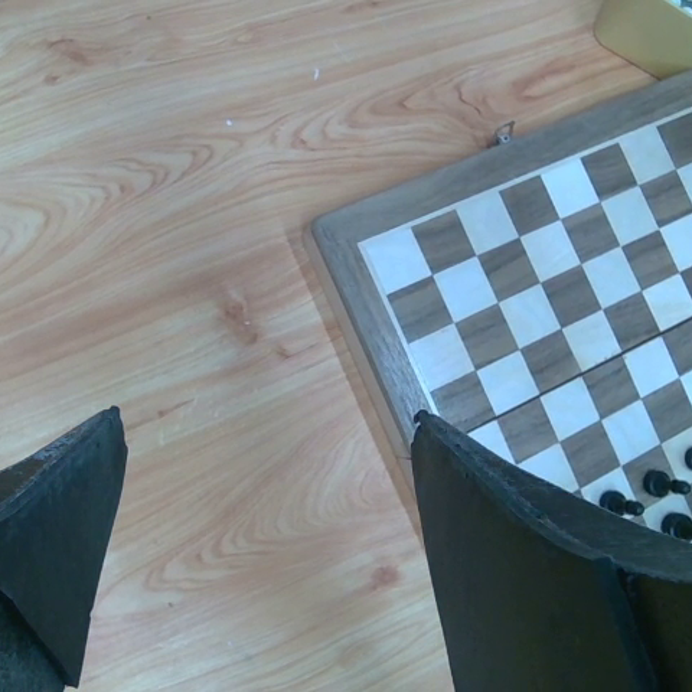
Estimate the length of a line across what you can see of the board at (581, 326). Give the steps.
True size: about 23.9 cm
Opposite edges: (506, 144), (659, 516)
Size in the image = sqrt((659 - 506)^2 + (516 - 144)^2) = 402 px
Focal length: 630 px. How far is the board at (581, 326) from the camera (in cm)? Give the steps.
Distance = focal length * true size / size in the image = 630 * 23.9 / 402 = 37.5 cm
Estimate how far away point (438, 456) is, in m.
0.126
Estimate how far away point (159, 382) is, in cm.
34.6
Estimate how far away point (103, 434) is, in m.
0.129
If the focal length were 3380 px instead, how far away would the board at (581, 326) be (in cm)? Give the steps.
Distance = focal length * true size / size in the image = 3380 * 23.9 / 402 = 201.0 cm
